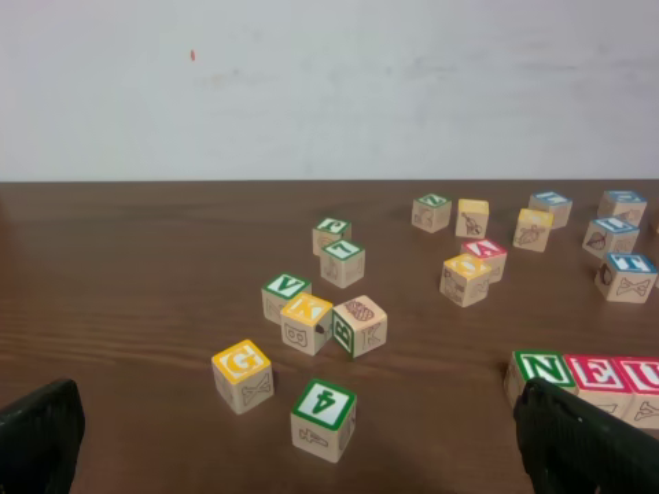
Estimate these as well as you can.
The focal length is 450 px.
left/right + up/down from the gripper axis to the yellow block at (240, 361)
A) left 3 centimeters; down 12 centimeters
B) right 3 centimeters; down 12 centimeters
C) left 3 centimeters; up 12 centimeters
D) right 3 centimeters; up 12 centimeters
A
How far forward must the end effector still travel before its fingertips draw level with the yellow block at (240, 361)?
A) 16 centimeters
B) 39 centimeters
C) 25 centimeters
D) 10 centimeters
A
